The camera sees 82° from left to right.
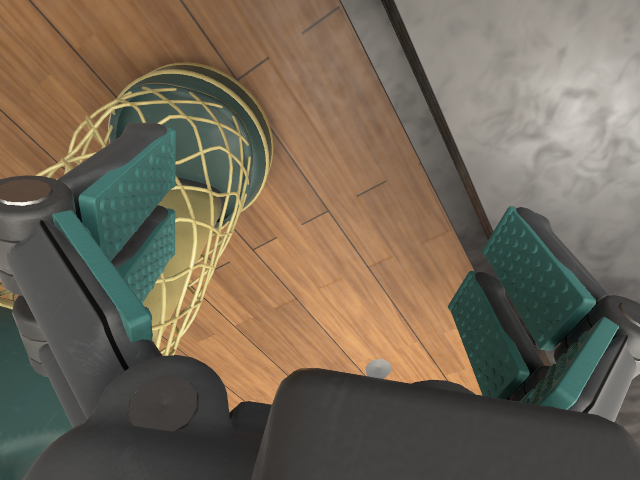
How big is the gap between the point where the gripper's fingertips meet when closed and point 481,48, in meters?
0.299

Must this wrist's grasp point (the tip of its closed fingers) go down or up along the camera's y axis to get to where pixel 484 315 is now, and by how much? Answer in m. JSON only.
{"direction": "down", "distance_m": 0.030}

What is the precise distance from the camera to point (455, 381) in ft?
7.570

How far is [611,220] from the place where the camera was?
17.16 inches

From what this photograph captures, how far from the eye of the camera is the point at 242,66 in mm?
1297

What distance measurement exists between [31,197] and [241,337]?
2170mm

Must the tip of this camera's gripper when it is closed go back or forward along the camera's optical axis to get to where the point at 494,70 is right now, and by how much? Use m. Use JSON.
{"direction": "forward", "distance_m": 0.211}

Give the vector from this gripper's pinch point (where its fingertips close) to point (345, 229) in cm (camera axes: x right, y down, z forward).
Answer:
(11.1, -4.4, 154.2)

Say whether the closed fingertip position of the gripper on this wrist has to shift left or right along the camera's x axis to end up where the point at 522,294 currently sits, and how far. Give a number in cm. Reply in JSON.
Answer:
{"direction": "right", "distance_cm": 5.7}

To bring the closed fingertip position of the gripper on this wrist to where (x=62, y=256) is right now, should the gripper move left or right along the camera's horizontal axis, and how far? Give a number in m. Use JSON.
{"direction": "left", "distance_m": 0.049}

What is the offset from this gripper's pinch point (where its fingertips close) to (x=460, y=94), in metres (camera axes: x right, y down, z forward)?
(0.132, -0.138, 0.224)

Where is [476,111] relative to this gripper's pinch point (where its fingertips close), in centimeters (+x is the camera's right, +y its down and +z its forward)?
(15.1, -12.4, 23.3)

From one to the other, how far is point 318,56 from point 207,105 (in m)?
0.419

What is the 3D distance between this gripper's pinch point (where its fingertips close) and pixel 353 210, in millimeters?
1495

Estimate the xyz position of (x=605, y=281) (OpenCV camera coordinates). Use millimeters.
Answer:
(377, 55, 490)

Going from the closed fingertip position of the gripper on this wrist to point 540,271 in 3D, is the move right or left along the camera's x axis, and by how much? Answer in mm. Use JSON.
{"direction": "right", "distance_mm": 59}

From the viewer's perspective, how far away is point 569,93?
356 millimetres

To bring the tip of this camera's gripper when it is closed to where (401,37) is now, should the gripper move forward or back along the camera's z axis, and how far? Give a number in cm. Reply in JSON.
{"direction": "forward", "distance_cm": 25.7}

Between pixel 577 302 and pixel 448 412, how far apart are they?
0.276 ft

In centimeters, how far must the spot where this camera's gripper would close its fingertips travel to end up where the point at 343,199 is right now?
146.6
